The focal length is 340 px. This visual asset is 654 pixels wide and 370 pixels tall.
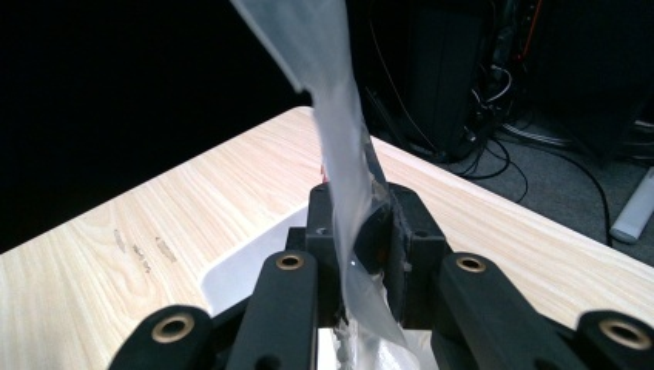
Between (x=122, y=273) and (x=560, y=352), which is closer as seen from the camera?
(x=560, y=352)

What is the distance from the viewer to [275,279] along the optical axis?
0.064 m

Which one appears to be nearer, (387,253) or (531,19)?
(387,253)

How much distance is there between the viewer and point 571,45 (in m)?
1.272

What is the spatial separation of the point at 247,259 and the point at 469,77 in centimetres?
116.8

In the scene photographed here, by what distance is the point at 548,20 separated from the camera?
4.435 ft

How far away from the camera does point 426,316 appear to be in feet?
0.259

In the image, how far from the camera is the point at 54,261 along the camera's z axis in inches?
14.75

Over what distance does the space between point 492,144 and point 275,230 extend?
5.055 ft

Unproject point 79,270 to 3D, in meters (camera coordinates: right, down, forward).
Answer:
(-0.269, 0.093, 0.362)

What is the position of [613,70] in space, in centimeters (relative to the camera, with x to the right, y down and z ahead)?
(97.1, -38.9, 112.8)

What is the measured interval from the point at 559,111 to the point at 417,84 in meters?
0.650

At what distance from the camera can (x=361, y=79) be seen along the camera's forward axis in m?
1.408

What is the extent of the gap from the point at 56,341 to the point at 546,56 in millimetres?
1748

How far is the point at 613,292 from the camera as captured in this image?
286 millimetres

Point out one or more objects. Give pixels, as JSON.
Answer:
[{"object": "clear plastic bag", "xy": [338, 145]}]

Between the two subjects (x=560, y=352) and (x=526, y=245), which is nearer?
(x=560, y=352)

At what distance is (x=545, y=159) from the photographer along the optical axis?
4.700 feet
